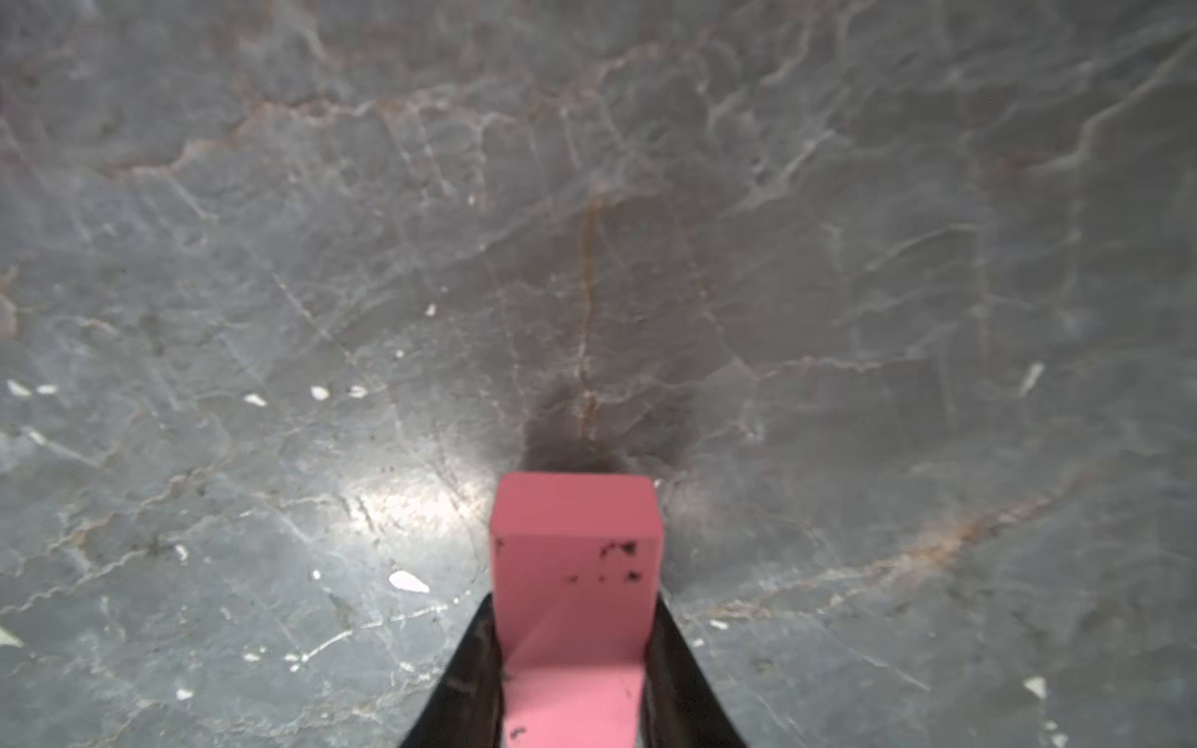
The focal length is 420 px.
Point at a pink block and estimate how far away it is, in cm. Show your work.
Pixel: (575, 528)
Edges: (495, 610), (654, 610)
Apparent span = 654 - 495 = 159 px
True span ~ 2.8 cm
Distance = focal length * true span / apparent span = 420 * 2.8 / 159 = 7.4 cm
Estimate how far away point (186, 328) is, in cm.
7.8
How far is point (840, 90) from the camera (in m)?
0.06
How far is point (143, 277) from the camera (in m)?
0.07
